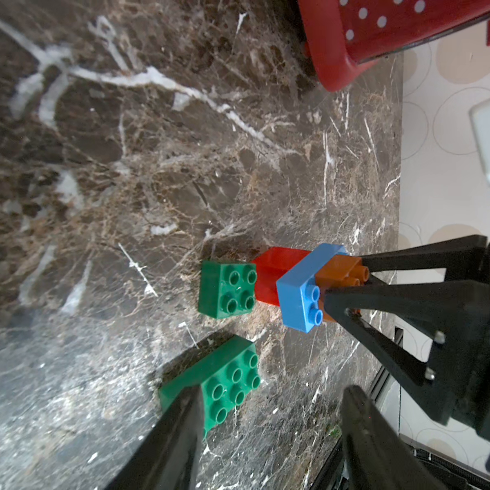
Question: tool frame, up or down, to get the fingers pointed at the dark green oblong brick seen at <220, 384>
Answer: down

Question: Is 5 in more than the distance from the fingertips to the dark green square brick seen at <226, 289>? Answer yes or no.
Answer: yes

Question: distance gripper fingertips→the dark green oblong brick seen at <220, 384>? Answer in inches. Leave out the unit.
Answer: 3.2

